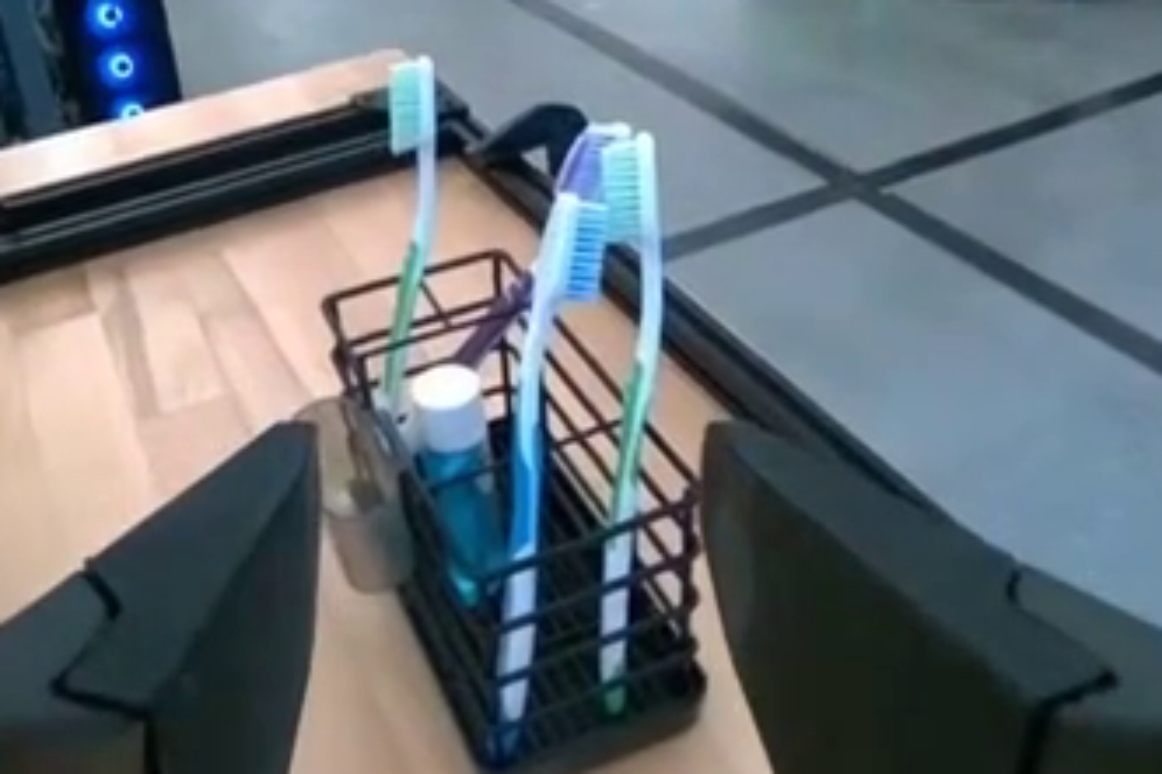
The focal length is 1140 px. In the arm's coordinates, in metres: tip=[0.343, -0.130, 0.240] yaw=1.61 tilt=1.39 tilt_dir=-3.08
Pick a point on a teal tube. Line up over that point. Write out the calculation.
Teal tube: pixel (449, 481)
Spot straight below the gripper: below the image
Offset right in the image ≈ -0.021 m
Offset up in the image ≈ 0.198 m
Image right, in the arm's axes = (cos(yaw), sin(yaw)) = (cos(1.61), sin(1.61)) = (-0.039, 0.999)
Image up, in the arm's axes = (-sin(yaw), cos(yaw)) = (-0.999, -0.039)
Move = offset right × image right + offset up × image up = -0.021 × (-0.039, 0.999) + 0.198 × (-0.999, -0.039) = (-0.197, -0.029) m
Target = tip + move = (0.343, -0.130) + (-0.197, -0.029) = (0.146, -0.159) m
Length of the move = √((-0.197)² + (-0.029)²) = 0.199 m
Lined up before moving (within 0.02 m)? 0.199 ≥ 0.02, so no
